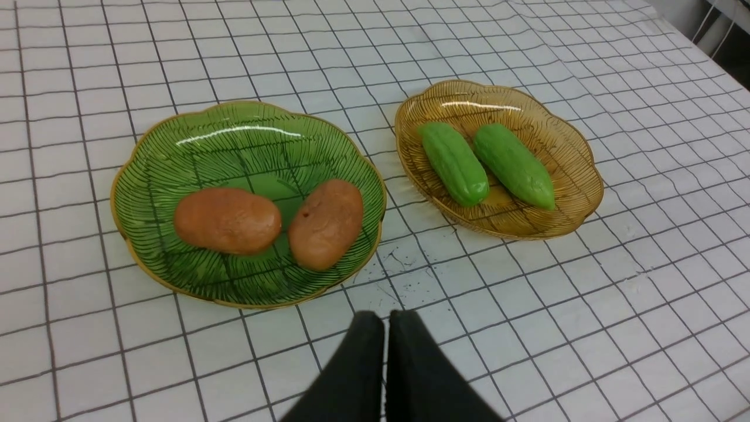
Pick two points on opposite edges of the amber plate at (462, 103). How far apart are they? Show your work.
Real span ~ 24.5 cm
Opposite edges: (408, 99), (582, 222)
Span in the image = sqrt((582 - 408)**2 + (222 - 99)**2) = 213 px
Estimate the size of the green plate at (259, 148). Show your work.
Real span ~ 24.5 cm
Opposite edges: (119, 172), (379, 237)
Span in the image = sqrt((379 - 119)**2 + (237 - 172)**2) = 268 px
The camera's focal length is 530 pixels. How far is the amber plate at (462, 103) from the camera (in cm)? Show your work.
Depth = focal length * real span / span in the image = 530 * 24.5 / 213 = 61.0 cm
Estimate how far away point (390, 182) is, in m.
0.598
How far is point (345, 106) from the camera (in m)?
0.662
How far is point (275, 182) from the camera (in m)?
0.562
